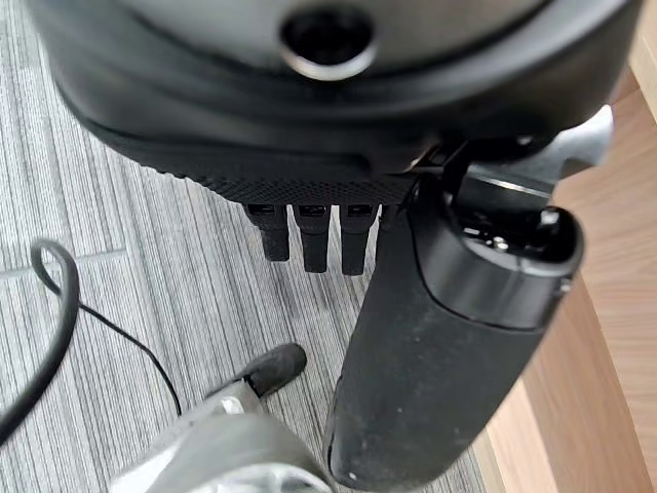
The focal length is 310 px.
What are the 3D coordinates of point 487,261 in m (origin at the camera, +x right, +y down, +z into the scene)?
(0.026, 0.001, 0.056)

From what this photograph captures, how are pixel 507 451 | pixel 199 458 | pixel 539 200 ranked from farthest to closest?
pixel 507 451
pixel 199 458
pixel 539 200

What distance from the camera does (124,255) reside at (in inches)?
20.39

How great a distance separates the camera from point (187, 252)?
54.2 cm

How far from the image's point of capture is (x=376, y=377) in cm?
7.8

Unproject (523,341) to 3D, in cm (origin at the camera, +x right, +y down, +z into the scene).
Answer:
(3.5, 1.6, 6.2)

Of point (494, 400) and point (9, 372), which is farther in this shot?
point (9, 372)

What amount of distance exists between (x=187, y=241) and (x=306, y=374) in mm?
313

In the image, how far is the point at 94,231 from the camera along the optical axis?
0.51 meters

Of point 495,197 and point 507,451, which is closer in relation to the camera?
point 495,197

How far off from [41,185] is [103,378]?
1.085 ft

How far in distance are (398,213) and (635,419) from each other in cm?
82.6

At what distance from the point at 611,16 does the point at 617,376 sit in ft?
2.67

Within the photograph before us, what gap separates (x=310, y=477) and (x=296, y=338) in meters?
0.39

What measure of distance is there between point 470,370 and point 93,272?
61.3cm

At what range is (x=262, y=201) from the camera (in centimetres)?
9.8

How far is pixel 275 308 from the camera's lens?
559mm

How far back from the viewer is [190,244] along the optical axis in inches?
21.45

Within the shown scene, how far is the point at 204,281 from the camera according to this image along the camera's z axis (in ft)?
1.77

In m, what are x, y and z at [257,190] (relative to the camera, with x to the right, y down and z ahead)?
(-0.024, -0.019, 0.086)

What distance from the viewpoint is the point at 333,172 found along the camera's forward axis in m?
0.06

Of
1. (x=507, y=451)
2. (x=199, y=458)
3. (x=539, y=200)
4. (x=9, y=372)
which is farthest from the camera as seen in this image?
(x=507, y=451)
